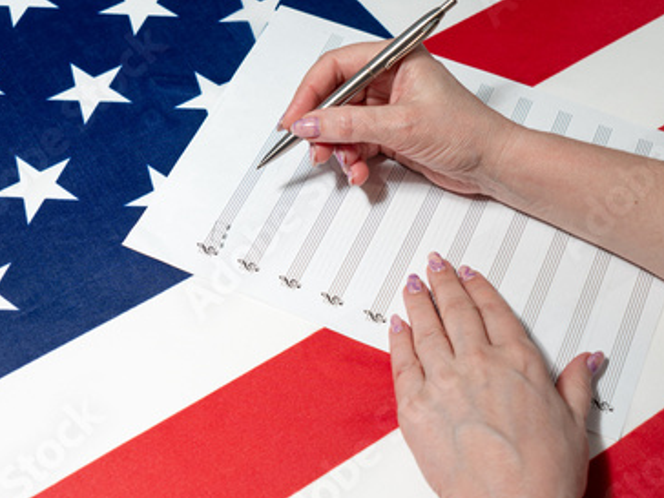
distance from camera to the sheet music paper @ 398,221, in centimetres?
59 centimetres
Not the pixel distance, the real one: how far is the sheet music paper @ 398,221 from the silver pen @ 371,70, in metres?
0.09 metres
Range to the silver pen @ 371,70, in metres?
0.57 metres
